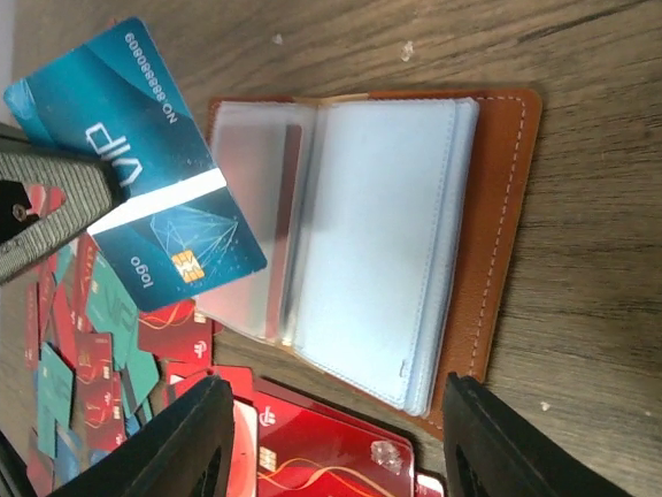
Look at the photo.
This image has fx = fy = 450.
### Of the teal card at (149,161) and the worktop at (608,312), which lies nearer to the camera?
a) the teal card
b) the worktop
b)

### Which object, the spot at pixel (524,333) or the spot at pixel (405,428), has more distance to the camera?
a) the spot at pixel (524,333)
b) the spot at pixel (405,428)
b)

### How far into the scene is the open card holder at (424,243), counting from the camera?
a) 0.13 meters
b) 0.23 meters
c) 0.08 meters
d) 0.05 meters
a)

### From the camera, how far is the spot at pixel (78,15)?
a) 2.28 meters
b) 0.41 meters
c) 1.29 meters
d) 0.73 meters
b)

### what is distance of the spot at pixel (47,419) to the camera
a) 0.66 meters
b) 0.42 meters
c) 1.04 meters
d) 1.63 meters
b)

